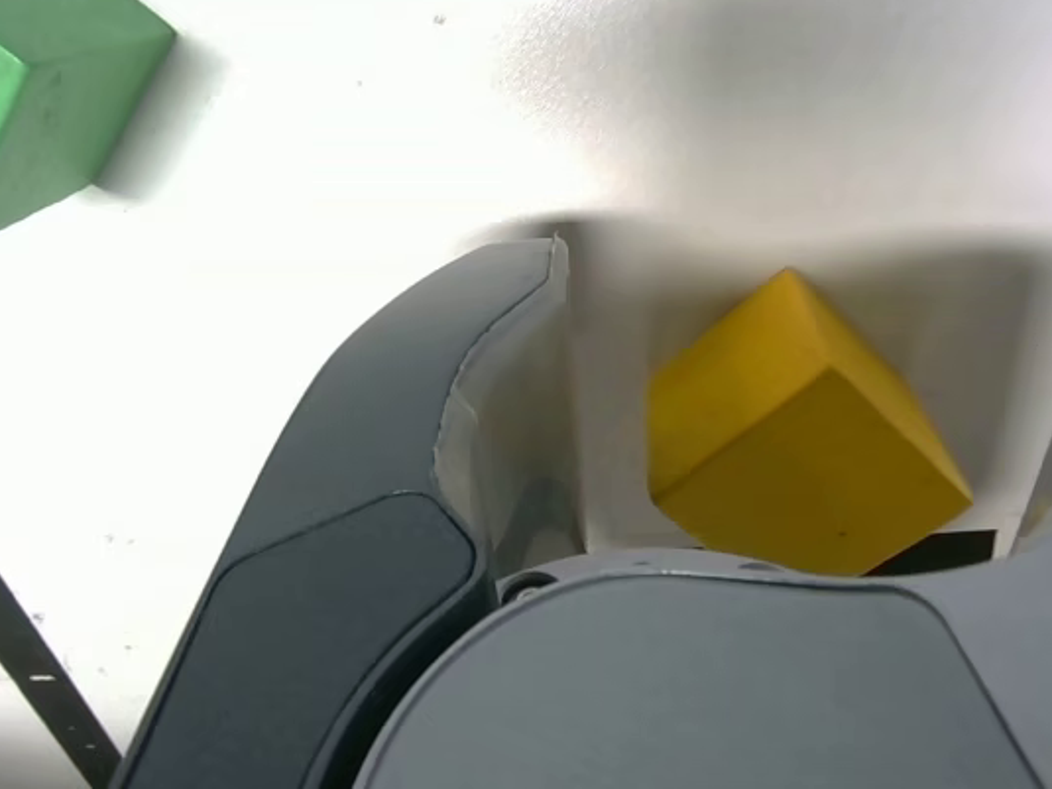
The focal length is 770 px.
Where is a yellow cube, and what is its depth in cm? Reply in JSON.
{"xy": [797, 455], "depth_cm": 12.3}
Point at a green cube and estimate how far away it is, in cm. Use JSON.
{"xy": [50, 56], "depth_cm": 11.2}
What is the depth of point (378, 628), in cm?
6.4
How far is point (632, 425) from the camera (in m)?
0.175
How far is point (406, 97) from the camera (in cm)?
14.4
